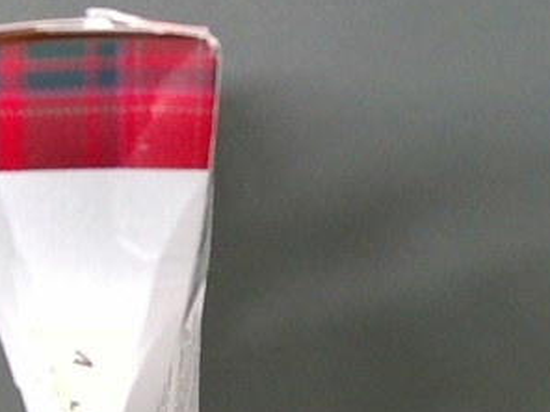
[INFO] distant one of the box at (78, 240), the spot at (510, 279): The spot at (510, 279).
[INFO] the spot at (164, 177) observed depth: 130 mm.
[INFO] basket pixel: Not in this picture.
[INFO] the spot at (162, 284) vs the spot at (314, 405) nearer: The spot at (162, 284).
